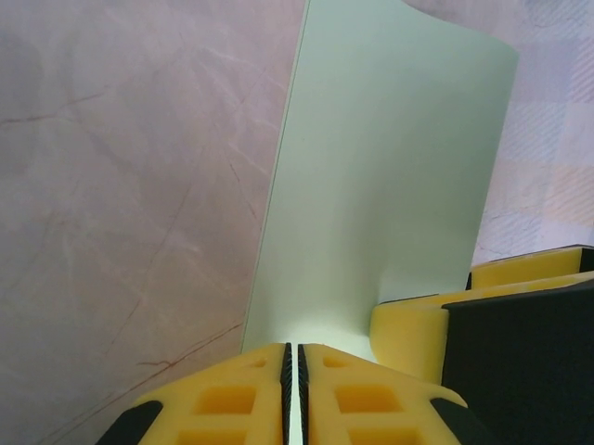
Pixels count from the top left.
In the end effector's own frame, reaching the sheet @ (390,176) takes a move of 31 millimetres to the right, 34 millimetres up and 46 millimetres forward.
